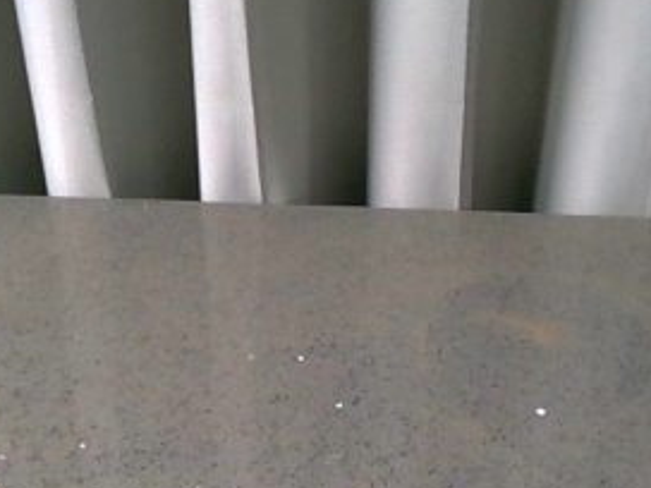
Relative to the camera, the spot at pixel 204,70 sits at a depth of 27.5 inches.
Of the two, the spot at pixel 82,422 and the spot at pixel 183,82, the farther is the spot at pixel 183,82.
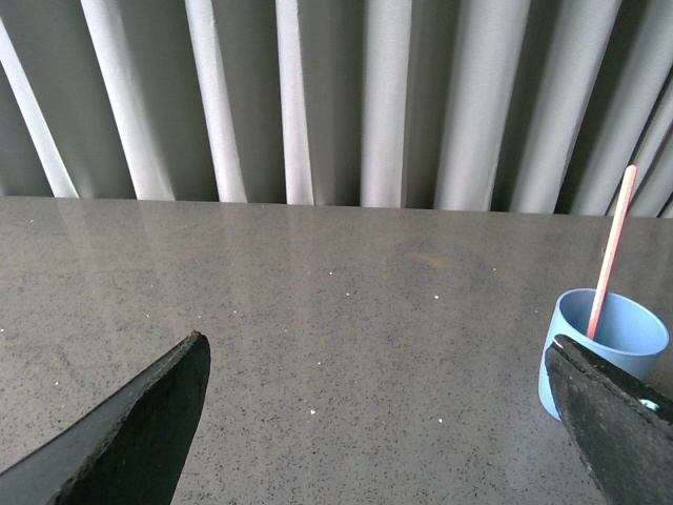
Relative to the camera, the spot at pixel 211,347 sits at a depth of 17.3 inches.
